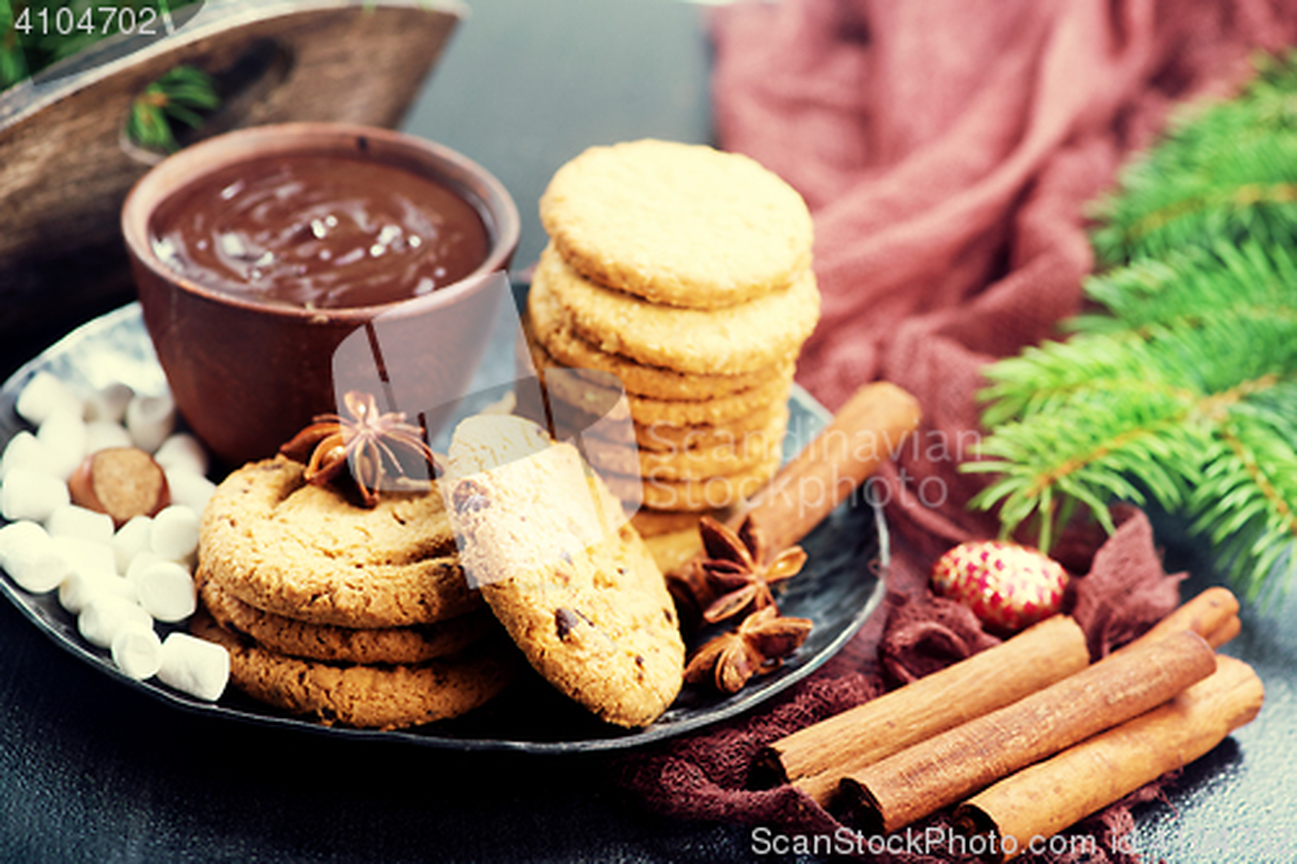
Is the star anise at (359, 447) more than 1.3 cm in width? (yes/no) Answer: Yes
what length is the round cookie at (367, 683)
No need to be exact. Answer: 6 cm
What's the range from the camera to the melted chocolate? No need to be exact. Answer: 35 cm
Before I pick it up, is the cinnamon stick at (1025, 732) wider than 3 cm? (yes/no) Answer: No
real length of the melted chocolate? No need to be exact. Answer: 7 cm
